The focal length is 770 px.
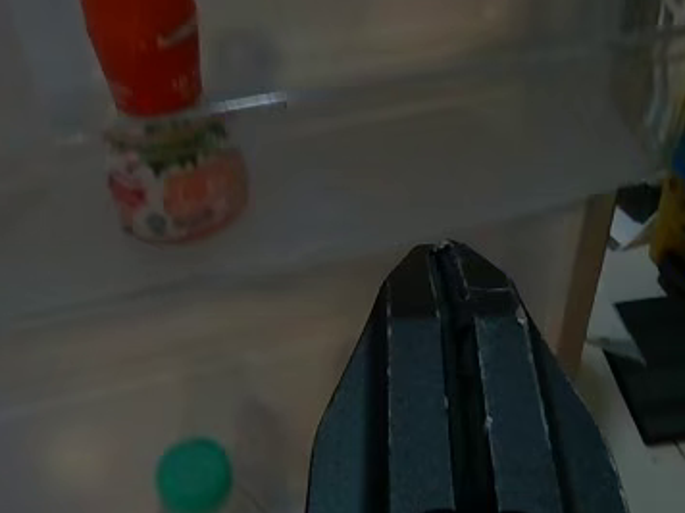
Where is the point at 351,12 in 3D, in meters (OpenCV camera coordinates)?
(0.003, -0.096, 0.297)

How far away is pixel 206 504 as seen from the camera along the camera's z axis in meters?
0.321

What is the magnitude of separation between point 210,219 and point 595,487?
0.183 metres

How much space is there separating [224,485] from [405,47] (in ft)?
0.635

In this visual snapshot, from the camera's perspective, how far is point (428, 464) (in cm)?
7.1

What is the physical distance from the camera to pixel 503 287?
0.089m

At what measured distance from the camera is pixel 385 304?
0.089 m

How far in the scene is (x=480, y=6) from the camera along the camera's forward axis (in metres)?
0.313

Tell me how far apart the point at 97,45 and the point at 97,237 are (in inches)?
2.47

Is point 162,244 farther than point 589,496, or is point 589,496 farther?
point 162,244

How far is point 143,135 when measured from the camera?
0.700 feet

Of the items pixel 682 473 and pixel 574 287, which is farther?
pixel 682 473

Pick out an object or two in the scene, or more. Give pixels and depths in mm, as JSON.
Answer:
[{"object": "orange-capped bottle", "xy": [151, 64], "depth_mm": 201}]

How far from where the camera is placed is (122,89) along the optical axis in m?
0.208

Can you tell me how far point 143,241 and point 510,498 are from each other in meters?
0.191

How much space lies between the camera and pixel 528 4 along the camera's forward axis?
31.5 centimetres

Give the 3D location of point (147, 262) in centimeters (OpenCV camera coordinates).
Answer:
(-6.1, 0.1, 24.7)

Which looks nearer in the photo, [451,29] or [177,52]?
[177,52]
